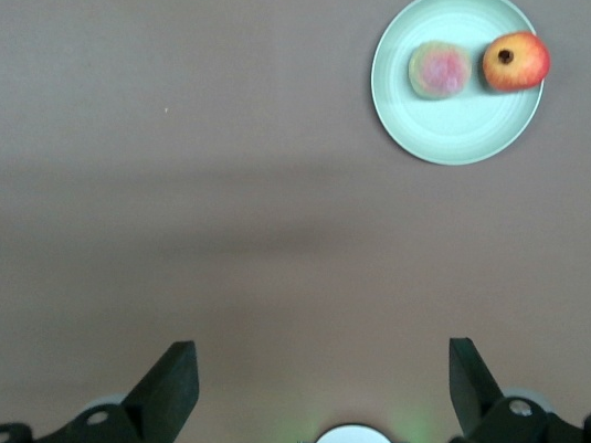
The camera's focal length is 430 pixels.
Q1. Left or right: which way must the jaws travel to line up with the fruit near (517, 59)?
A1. From the hand's current position, the fruit near (517, 59) is to the right.

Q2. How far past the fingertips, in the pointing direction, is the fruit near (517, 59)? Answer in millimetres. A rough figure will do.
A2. Along the gripper's pointing direction, the fruit near (517, 59) lies ahead of the fingertips by 357 mm.

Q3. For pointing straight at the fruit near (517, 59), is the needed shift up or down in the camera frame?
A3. In image space, the end effector points at the fruit near (517, 59) after moving up.

